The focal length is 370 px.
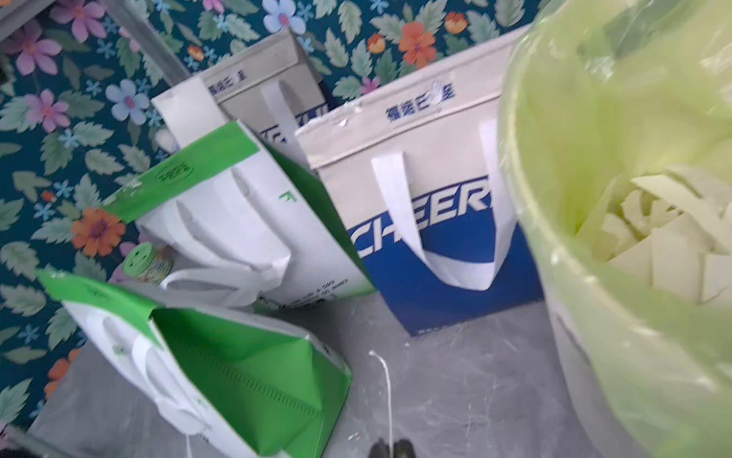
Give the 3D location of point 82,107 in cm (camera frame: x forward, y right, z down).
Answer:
(78.8, -57.3, -22.7)

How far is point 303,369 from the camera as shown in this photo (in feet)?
1.217

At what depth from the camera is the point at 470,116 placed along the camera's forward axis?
0.890ft

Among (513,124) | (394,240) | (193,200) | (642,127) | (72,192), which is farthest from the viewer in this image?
(72,192)

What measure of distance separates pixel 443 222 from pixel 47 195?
0.799m

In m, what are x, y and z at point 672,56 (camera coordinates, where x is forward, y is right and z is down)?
(0.212, 0.178, -0.094)

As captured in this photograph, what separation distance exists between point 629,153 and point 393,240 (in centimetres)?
18.6

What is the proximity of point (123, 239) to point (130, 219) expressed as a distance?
0.524m

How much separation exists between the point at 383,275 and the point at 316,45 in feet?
1.876

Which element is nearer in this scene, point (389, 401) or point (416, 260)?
point (416, 260)

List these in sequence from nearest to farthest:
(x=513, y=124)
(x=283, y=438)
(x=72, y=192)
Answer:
(x=513, y=124), (x=283, y=438), (x=72, y=192)

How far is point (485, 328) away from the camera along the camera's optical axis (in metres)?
0.411

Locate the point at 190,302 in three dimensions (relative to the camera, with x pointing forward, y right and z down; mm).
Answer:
(282, -132, 52)

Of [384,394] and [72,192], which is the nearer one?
[384,394]

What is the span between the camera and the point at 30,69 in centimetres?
72.1

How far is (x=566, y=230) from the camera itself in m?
0.115

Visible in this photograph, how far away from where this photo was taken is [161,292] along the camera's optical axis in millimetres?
285

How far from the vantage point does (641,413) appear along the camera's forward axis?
8.8 centimetres

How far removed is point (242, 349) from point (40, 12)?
78.9cm

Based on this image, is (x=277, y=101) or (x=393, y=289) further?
(x=277, y=101)

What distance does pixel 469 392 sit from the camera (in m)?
0.377

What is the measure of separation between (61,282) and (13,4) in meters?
0.629

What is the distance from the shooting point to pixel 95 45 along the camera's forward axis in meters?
0.805
